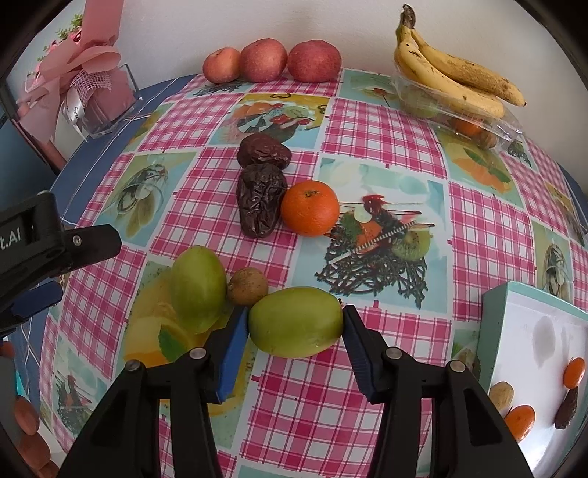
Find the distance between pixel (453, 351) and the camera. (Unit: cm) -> 11.8
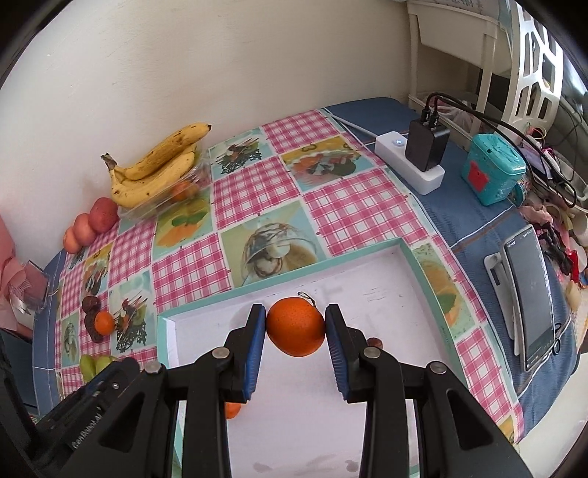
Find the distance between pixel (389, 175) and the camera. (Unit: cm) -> 28.4
